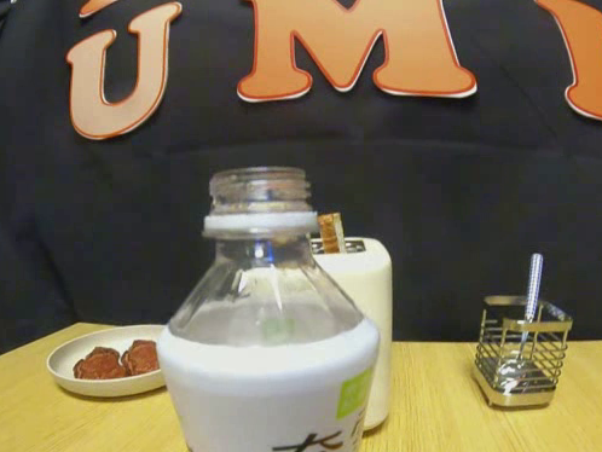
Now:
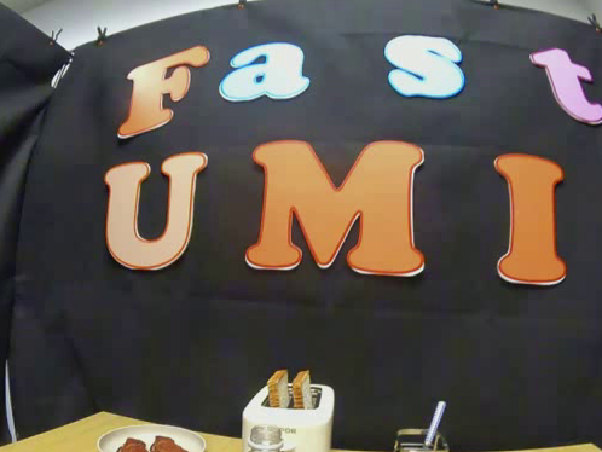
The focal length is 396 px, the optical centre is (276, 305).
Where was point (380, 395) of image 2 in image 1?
[441, 258]
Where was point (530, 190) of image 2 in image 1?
[579, 27]
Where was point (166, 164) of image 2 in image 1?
[133, 23]
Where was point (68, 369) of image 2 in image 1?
[44, 281]
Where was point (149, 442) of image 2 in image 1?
[122, 350]
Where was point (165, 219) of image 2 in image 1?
[135, 75]
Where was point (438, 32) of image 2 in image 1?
out of view
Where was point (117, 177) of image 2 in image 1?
[80, 51]
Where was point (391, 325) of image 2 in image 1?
[445, 166]
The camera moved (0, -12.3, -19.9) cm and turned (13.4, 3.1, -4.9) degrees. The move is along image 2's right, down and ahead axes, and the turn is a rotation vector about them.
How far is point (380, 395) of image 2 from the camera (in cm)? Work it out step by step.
Same point in image 1: (441, 258)
Lens distortion: too large to triangulate
Depth ≈ 71.8 cm
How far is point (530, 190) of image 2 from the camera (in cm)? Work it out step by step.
Same point in image 1: (579, 27)
Lens distortion: too large to triangulate
Depth ≈ 63.9 cm
